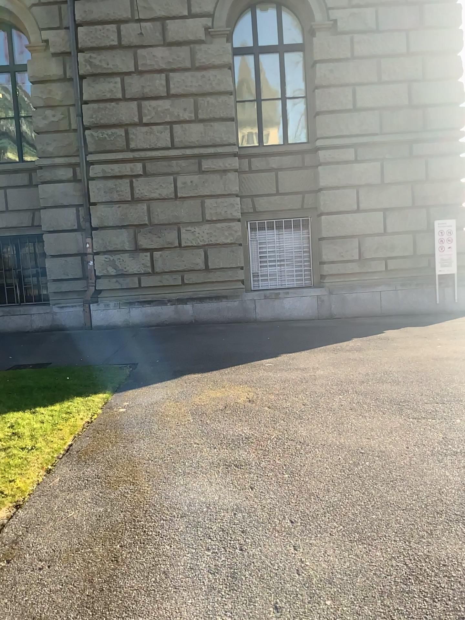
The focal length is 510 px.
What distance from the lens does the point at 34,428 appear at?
4.36 m

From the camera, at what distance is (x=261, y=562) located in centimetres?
240

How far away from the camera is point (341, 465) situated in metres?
3.39

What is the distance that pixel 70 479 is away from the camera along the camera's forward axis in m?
3.36

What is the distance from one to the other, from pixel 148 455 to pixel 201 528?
1.12 meters

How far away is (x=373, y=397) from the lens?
15.9ft

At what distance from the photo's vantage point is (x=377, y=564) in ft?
7.68

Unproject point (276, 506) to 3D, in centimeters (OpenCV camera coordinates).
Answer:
(25, 114, 288)

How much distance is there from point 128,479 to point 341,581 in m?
1.58

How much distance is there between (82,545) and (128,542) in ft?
0.77

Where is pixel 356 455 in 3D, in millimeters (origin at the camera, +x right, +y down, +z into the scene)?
(856, 1046, 3533)

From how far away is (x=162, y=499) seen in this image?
304 centimetres

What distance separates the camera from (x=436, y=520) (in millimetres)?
2668

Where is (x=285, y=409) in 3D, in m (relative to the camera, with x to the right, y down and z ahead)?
(0.49, 0.97, 4.68)

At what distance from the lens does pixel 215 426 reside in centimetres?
432
